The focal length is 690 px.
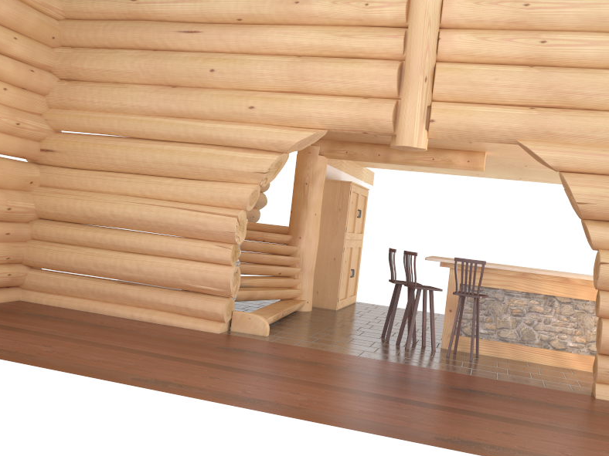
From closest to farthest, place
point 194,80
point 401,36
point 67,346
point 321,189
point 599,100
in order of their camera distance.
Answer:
point 67,346, point 599,100, point 401,36, point 194,80, point 321,189

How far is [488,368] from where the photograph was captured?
862 cm

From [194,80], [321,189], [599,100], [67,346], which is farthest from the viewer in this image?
[321,189]

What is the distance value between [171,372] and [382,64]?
447 cm

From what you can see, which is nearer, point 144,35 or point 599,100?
point 599,100

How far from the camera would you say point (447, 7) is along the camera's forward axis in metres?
8.21

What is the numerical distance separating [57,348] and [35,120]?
3.93m

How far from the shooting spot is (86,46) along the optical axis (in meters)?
9.68

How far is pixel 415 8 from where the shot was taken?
323 inches

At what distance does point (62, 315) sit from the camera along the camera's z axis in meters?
8.84

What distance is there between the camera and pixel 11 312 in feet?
28.3

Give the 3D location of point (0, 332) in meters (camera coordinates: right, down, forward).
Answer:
(-3.28, 1.13, 7.31)

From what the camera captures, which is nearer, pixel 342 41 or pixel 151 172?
pixel 342 41

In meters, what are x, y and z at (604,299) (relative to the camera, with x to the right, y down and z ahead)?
(3.32, 0.79, 7.67)

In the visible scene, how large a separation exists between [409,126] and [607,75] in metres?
2.23

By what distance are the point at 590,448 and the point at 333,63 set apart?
5214 mm

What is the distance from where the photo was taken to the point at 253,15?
8919 millimetres

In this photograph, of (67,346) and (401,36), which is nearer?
(67,346)

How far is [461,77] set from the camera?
26.6 ft

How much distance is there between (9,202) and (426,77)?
18.6 feet

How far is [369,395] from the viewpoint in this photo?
6486 mm

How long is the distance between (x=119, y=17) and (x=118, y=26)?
0.19m

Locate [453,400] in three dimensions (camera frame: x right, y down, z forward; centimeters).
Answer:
(144, 167, 667)
